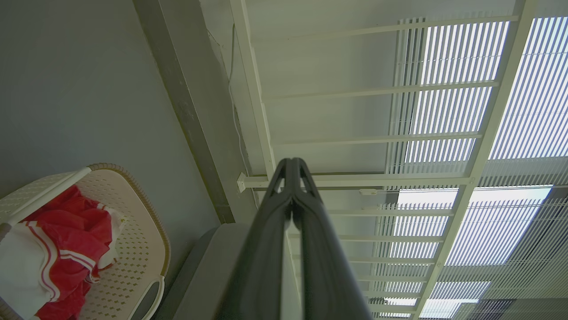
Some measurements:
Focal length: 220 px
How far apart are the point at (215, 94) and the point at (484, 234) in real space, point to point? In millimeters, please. Roughly 1527mm
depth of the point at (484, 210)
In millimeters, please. Roughly 1038mm
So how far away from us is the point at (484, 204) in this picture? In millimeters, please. Roughly 1025mm
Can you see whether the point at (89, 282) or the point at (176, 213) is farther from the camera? The point at (176, 213)
